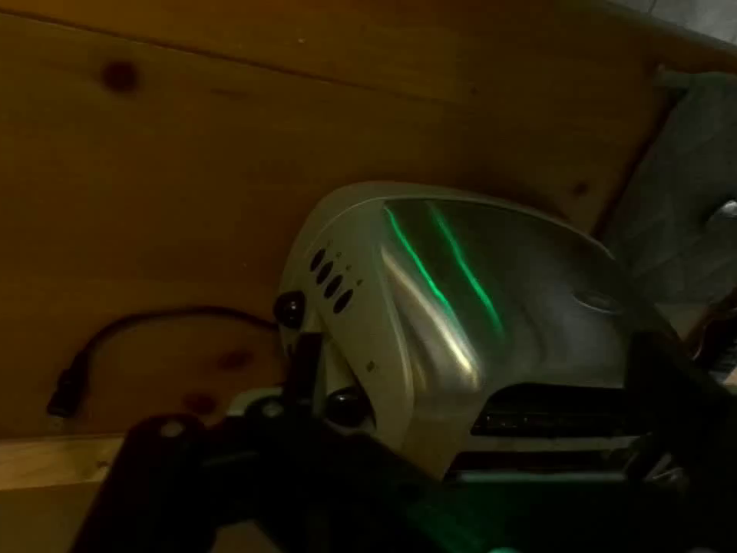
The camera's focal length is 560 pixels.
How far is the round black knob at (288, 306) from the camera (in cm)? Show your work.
Real span ≈ 2.3 cm
Endpoints: (287, 327), (290, 291)
Span in the image = √((290 - 287)² + (327 - 291)²) = 36 px
Distance = focal length · real span / span in the image = 560 · 2.3 / 36 = 35.8 cm
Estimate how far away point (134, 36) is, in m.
0.308
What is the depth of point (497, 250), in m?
0.353
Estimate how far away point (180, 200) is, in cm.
36.8
